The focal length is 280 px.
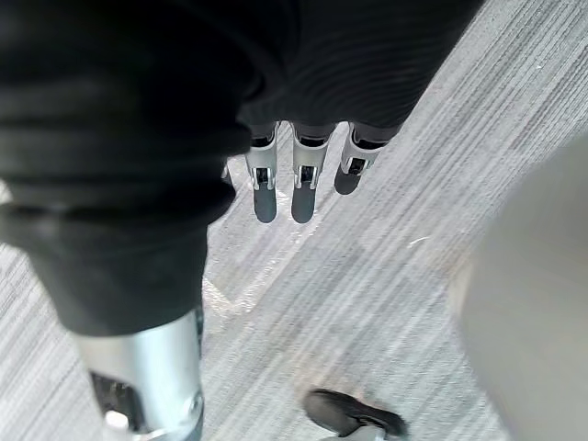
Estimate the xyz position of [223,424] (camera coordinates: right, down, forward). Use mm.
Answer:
(-126, 393, 560)

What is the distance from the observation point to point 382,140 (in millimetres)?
103

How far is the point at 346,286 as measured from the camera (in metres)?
0.539

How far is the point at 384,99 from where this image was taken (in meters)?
0.067

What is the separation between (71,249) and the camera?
43 mm

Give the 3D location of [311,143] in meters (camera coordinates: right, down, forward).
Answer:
(0.011, -0.036, 0.116)

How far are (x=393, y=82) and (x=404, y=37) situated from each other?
1.1 cm

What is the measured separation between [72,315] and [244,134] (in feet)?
0.152

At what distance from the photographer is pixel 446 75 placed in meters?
0.555

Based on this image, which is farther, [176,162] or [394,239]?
[394,239]

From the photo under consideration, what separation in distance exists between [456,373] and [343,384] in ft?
0.636

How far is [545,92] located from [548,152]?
0.389ft

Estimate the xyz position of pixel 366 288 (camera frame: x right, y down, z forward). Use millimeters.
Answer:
(151, 110, 528)

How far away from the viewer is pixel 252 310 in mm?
583

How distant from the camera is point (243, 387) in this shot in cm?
56.2

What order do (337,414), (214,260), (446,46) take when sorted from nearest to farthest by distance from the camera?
(446,46), (337,414), (214,260)

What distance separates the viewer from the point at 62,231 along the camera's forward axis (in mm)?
42

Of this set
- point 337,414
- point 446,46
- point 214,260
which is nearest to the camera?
point 446,46

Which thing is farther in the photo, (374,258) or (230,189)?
(374,258)

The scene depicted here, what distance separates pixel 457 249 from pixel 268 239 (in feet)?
1.176

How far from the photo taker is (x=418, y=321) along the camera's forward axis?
1.631ft

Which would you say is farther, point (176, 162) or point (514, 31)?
point (514, 31)

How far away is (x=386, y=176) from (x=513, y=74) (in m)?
0.297
